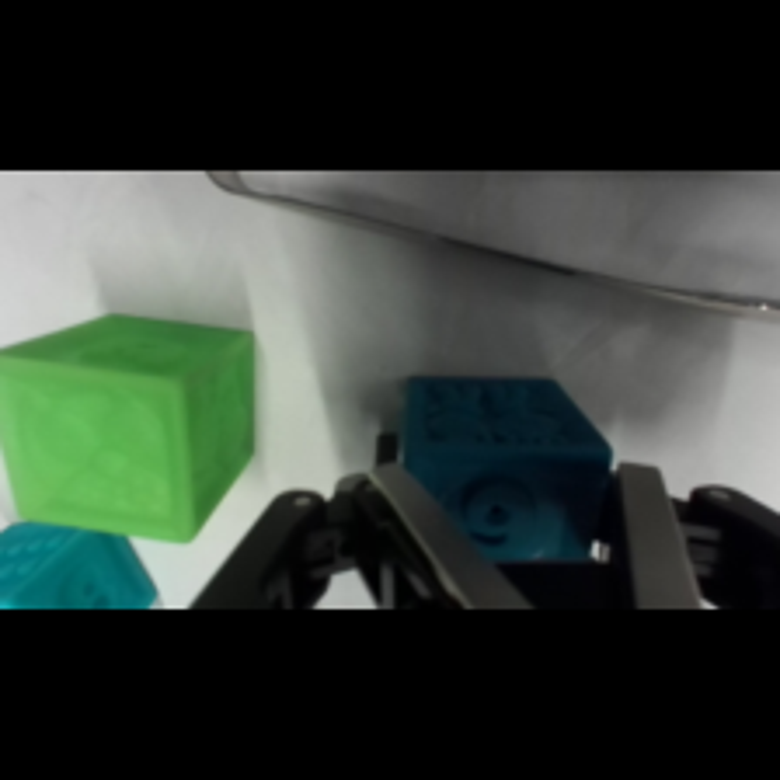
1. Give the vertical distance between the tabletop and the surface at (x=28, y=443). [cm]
4.8
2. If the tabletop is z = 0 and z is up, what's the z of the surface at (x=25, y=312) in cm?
0.0
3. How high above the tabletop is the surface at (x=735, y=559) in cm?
6.4
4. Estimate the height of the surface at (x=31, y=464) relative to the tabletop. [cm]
4.8
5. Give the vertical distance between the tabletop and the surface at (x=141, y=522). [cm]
4.9
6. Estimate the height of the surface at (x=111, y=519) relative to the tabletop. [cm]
4.8
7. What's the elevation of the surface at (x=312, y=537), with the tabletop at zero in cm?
6.7
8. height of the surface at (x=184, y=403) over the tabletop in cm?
4.8
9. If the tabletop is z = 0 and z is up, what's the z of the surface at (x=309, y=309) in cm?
0.0
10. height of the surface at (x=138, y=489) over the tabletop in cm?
4.8
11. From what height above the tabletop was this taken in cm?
14.7
